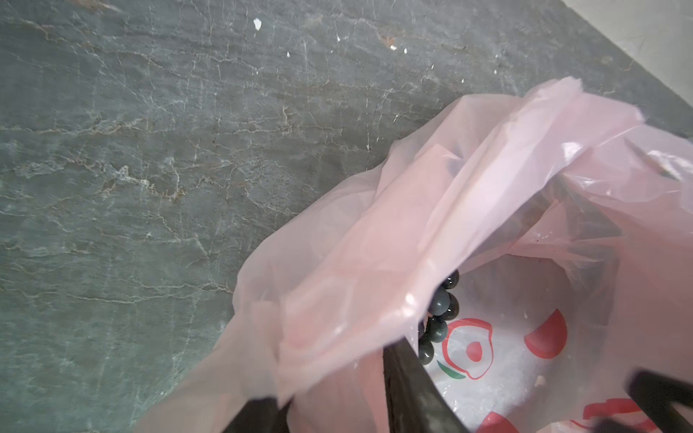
Looking from the camera, how much further away is the point at column 332, row 84 than the point at column 158, row 252? (Unit: centimetres) No need to be exact.
Answer:
About 7cm
What is the depth value of the point at column 148, row 109? (Unit: centimetres) No need to be exact.
Answer:
About 17cm
How far does the camera sit from the point at column 507, row 164? (Unit: centimetres) No need to be exact.
Answer:
About 9cm
How far does the point at column 434, row 313 sit from the point at column 148, row 109? (Unit: centimetres) No need to be exact.
Answer:
About 24cm
Work out how far the point at column 434, row 313 is from the camera's viewpoint. (Unit: centimetres) No need to be exact.
Answer:
About 18cm
distance from camera to the point at column 309, row 201? (Unit: centimetres) No need to be exact.
Answer:
About 18cm
I'm wondering how far the point at column 158, row 252 is from the point at column 382, row 72. (Unit: centimetres) No need to be exact.
Answer:
About 23cm
